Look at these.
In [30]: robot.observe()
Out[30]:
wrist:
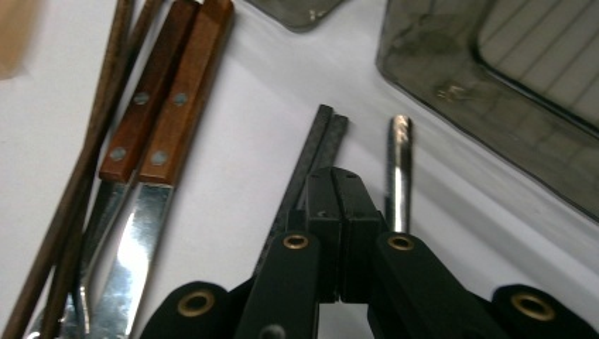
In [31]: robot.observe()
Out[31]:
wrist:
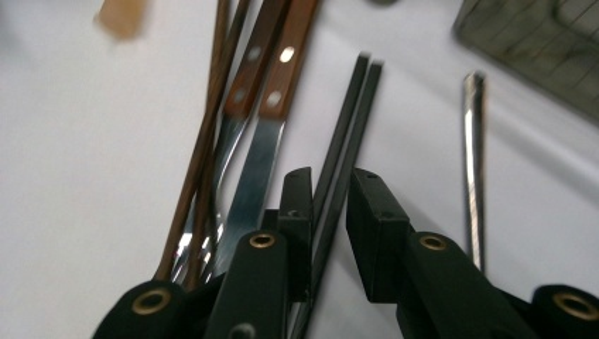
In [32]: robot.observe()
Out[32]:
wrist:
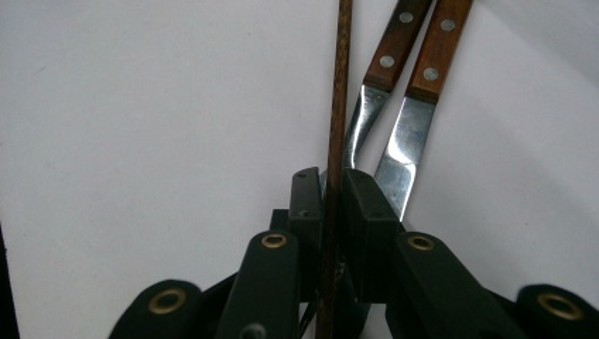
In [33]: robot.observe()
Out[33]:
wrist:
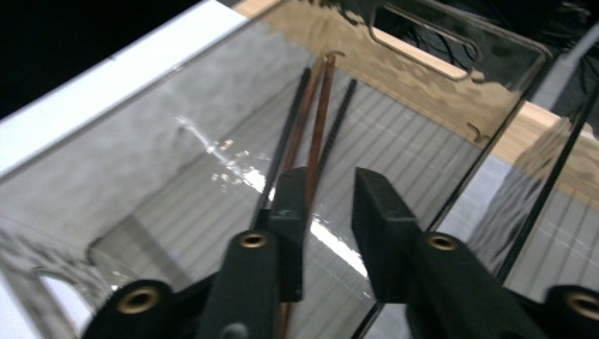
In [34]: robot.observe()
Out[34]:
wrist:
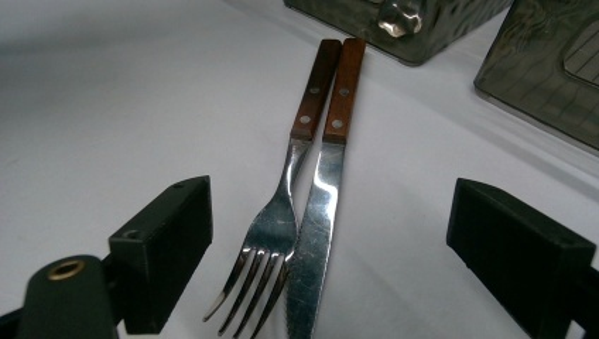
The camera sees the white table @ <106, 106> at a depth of 20.3 centimetres.
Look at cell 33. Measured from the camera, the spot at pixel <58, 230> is 16.7 centimetres away.
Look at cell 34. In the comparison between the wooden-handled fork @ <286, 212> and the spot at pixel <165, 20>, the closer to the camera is the wooden-handled fork @ <286, 212>.
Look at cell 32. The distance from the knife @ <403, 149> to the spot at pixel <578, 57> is 9.0 centimetres.
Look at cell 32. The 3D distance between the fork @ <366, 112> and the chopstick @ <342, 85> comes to 1.5 centimetres.
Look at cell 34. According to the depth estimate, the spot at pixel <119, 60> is 23.8 centimetres from the camera.
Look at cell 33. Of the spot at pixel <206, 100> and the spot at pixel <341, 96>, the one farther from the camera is the spot at pixel <341, 96>.
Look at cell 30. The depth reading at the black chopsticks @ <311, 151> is 12.3 centimetres.
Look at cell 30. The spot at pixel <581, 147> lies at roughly 8.7 centimetres from the camera.
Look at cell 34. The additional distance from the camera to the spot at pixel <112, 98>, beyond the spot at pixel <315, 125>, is 3.5 centimetres.
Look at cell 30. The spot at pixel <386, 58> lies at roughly 12.1 centimetres from the camera.
